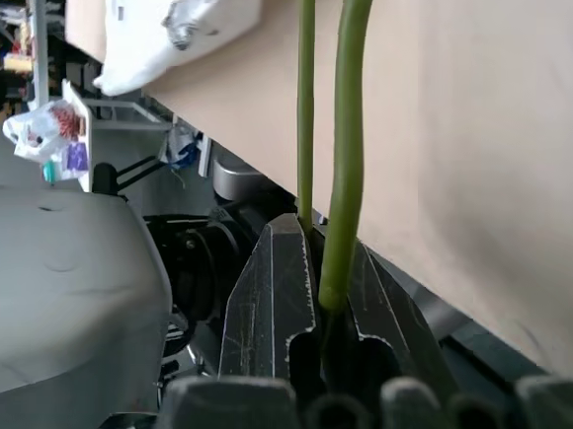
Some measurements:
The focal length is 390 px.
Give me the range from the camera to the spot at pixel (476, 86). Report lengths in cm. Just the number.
10.0
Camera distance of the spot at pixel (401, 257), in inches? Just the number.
4.9
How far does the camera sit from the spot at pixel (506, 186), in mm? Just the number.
97
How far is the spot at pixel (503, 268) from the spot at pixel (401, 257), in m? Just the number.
0.030
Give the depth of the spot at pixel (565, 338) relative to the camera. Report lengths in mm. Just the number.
91
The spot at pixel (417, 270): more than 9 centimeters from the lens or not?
Yes.
